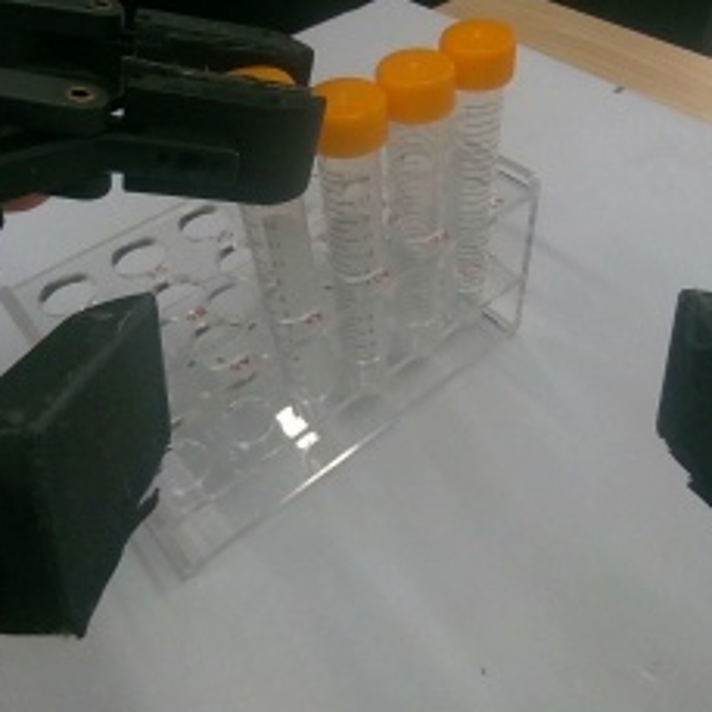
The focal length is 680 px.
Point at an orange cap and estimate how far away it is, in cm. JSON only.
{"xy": [480, 41], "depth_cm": 17.8}
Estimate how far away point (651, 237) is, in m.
0.30
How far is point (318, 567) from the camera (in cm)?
21.2
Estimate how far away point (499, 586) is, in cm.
20.4
